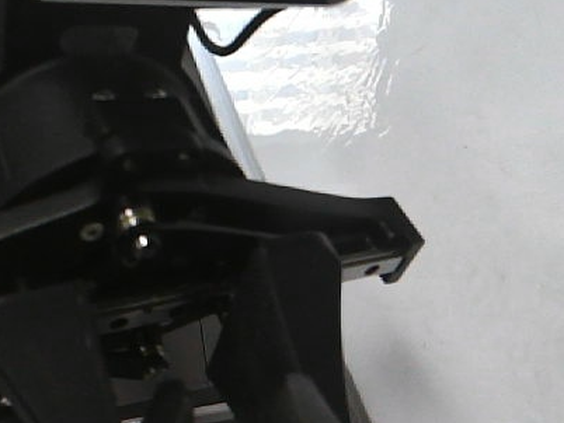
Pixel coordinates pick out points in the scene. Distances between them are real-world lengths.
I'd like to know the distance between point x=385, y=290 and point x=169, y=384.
about 238 millimeters
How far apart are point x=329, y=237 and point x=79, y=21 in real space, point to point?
about 81 millimeters
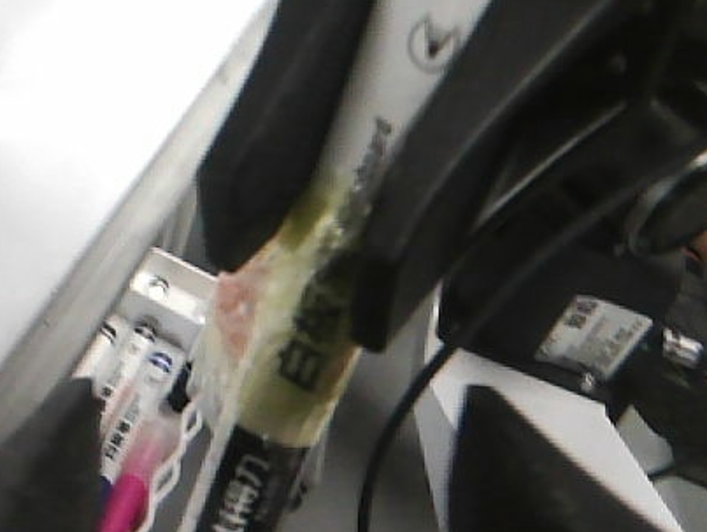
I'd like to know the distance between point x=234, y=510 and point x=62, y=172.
about 185 millimeters
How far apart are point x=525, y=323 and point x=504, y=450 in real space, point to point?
about 343 millimeters
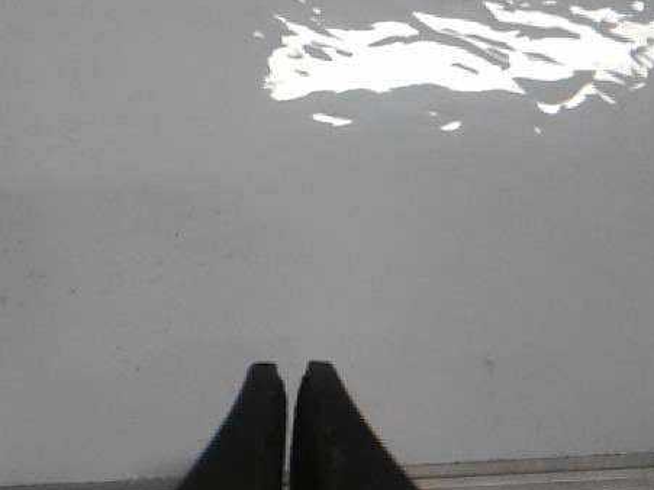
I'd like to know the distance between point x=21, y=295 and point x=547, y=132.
about 125 millimeters
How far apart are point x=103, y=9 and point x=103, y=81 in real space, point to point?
about 18 millimeters
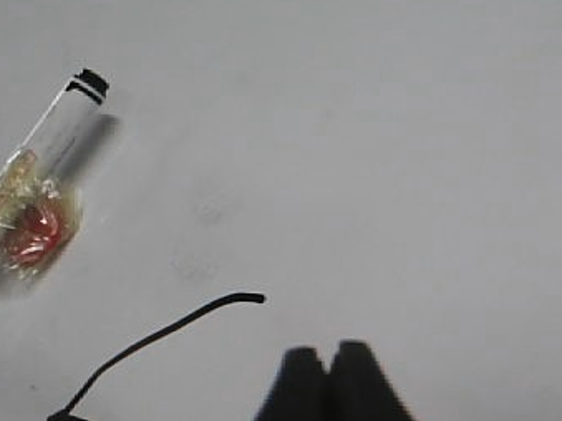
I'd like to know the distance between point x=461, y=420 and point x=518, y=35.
about 134 millimeters
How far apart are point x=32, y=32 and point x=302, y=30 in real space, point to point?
about 148 millimeters
